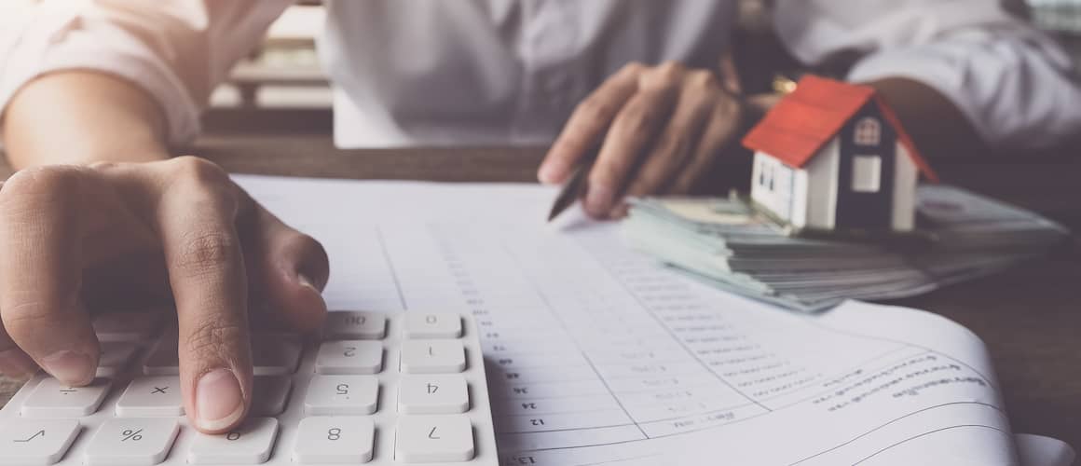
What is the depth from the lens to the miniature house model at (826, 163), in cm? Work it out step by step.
Edge pixels: (750, 175), (933, 175)
Real size across the view: about 9.8 cm
Size in the image = 933 - 750 = 183 px
Focal length: about 730 px
Depth = focal length * real size / size in the image = 730 * 9.8 / 183 = 39.1 cm
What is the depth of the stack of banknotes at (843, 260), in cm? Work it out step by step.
Edge pixels: (640, 249), (1068, 230)
Real size across the view: about 23.3 cm
Size in the image = sqrt((1068 - 640)^2 + (249 - 230)^2) = 428 px
Depth = focal length * real size / size in the image = 730 * 23.3 / 428 = 39.7 cm
